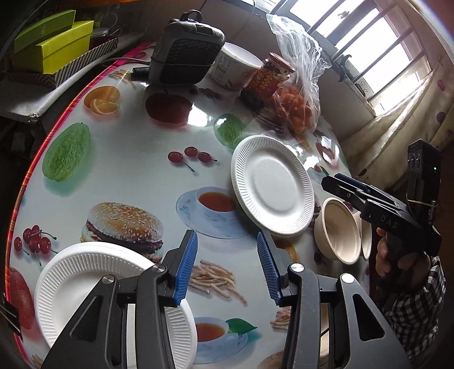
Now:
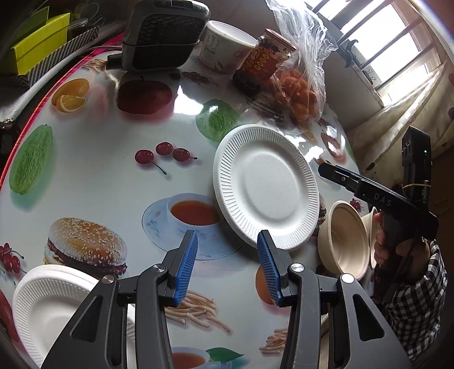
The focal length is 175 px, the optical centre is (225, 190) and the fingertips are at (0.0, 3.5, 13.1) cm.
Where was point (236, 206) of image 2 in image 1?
[249, 198]
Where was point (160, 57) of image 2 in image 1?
[183, 75]
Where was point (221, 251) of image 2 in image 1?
[238, 232]
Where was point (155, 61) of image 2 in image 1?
[178, 78]
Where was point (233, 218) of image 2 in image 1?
[247, 207]
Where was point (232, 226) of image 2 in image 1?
[247, 212]
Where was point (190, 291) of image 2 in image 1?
[214, 265]
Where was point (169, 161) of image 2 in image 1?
[195, 162]
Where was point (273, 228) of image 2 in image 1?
[278, 217]
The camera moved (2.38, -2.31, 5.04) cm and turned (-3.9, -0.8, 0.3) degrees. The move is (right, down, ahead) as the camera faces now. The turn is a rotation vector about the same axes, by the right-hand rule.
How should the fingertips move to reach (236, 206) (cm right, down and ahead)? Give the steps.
In image 1: (249, 198)
Lens distortion: small
With the camera's turn undone = (249, 198) rotated by (3.9, 0.8, -0.3) degrees = (251, 186)
Disparity in y = 186 - 206 = -20 px
Pixels from centre = 186 - 190 = -4 px
Depth = (focal length × move down - pixels from centre × move ahead) / disparity = (175 × (-2.31) - (-4) × 5.04) / (-20) = (-404.25 - (-20.16)) / (-20) = -384.09 / (-20) = 19.2 cm
Right of the camera = (x - centre x) × depth / focal length = (236 - 225) × 19.2 / 175 = 1.2 cm
Down from the camera = (y - centre y) × depth / focal length = (206 - 190) × 19.2 / 175 = 1.8 cm
From the fingertips = (right, down, depth) - fingertips = (1.2, 1.8, 19.2) - (0.0, 3.5, 13.1) = (1.2, -1.7, 6.1) cm
Between the fingers? no
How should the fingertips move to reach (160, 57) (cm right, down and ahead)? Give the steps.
In image 1: (183, 75)
Lens distortion: too large to triangulate
Estimated depth ≈ 19.2 cm
Right of the camera ≈ -9.8 cm
Down from the camera ≈ -19.9 cm
From the fingertips = (right, down, depth) - fingertips = (-9.8, -19.9, 19.2) - (0.0, 3.5, 13.1) = (-9.8, -23.4, 6.1) cm
Between the fingers? no
